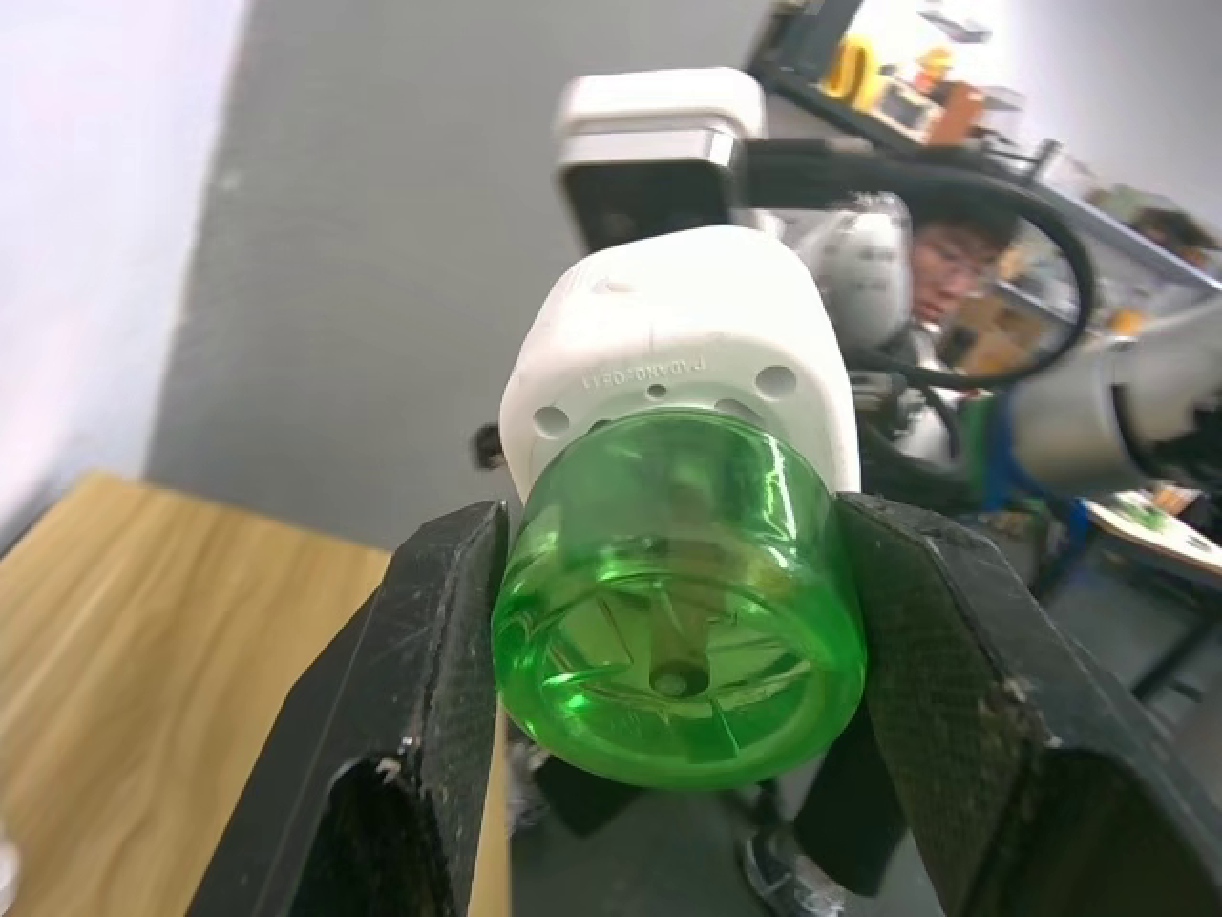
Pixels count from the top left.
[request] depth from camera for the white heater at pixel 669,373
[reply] Depth: 10.5 centimetres.
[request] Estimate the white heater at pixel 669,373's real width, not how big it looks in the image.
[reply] Close to 3.9 centimetres.
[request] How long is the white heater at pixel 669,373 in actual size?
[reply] It measures roughly 8.4 centimetres.
